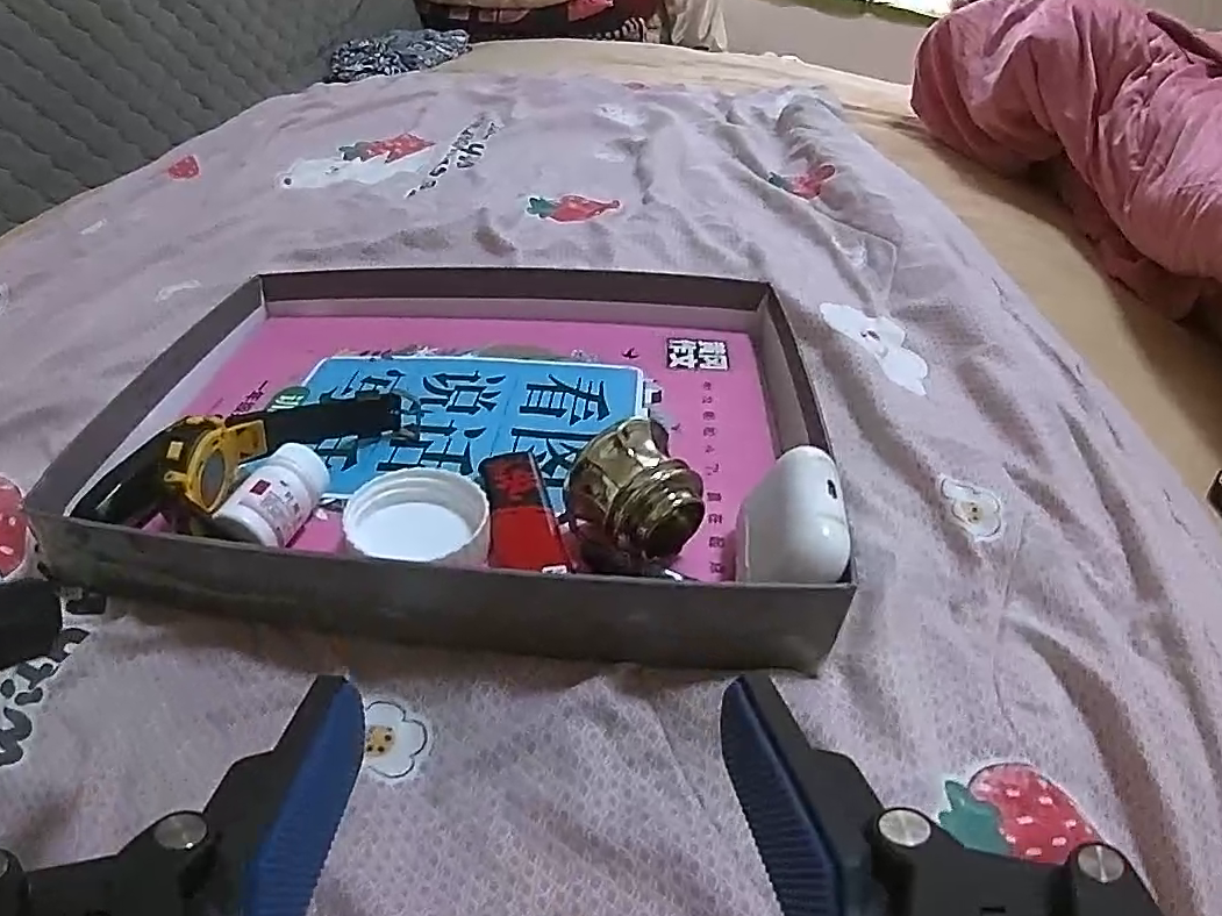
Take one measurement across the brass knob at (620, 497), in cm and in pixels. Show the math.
True span ≈ 4.5 cm
Edges: (564, 501), (703, 493)
Span in the image = √((703 - 564)² + (501 - 493)²) = 139 px
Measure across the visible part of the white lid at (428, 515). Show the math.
True span ≈ 5.0 cm
Edges: (343, 511), (488, 519)
Span in the image = √((488 - 343)² + (519 - 511)²) = 145 px
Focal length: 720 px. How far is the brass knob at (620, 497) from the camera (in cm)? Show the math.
Depth = focal length × true span / span in the image = 720 × 4.5 / 139 = 23.3 cm
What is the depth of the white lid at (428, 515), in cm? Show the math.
Depth = focal length × true span / span in the image = 720 × 5.0 / 145 = 24.8 cm
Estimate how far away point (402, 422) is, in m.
0.310
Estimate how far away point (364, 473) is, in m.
0.282
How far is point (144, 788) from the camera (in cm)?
18.4
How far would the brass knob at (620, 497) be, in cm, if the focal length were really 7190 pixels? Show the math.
Depth = focal length × true span / span in the image = 7190 × 4.5 / 139 = 232.8 cm
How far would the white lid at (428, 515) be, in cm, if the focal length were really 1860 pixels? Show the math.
Depth = focal length × true span / span in the image = 1860 × 5.0 / 145 = 64.1 cm
